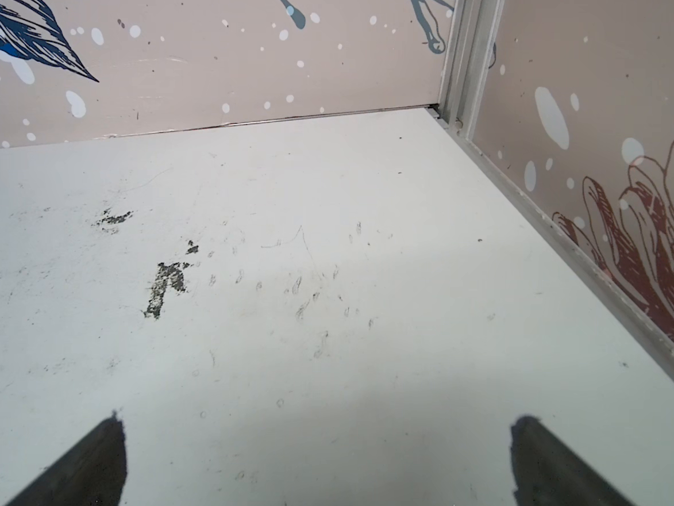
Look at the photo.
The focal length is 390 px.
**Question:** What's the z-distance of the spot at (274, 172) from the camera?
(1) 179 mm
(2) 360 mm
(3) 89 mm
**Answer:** 2

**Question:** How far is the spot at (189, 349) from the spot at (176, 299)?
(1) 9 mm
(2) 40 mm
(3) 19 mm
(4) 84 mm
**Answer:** 2

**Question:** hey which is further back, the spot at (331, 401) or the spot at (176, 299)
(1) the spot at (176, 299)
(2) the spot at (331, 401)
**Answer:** 1

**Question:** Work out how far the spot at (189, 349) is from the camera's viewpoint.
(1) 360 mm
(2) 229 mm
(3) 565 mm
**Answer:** 2

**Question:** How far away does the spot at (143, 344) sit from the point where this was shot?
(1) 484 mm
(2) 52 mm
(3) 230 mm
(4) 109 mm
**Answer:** 3

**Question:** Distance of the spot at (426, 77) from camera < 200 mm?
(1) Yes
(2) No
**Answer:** 2

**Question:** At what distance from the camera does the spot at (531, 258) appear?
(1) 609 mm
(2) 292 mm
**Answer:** 2

